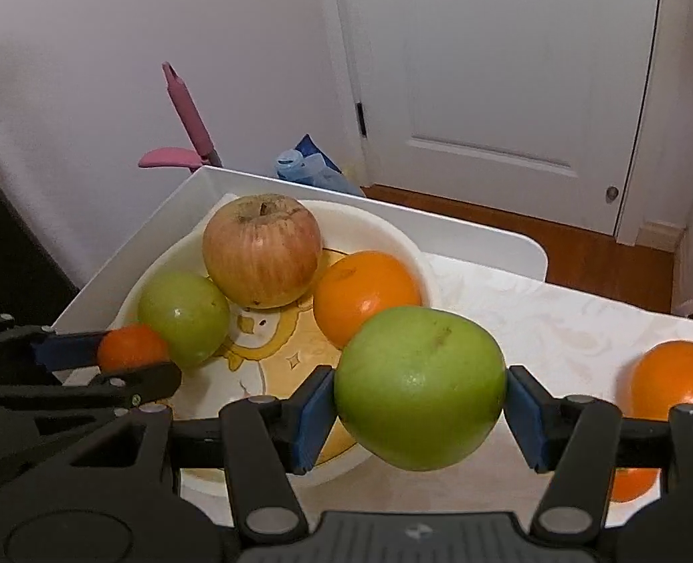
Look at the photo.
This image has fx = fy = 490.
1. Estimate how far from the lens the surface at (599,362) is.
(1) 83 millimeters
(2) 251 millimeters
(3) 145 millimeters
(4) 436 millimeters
2
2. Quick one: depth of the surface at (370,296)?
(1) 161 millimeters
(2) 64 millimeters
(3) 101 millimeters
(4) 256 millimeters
4
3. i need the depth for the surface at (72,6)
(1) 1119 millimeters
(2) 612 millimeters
2
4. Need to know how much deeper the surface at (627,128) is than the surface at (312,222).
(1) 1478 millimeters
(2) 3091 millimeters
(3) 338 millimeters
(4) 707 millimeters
4
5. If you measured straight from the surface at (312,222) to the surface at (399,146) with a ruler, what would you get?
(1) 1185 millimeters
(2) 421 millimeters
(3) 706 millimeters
1
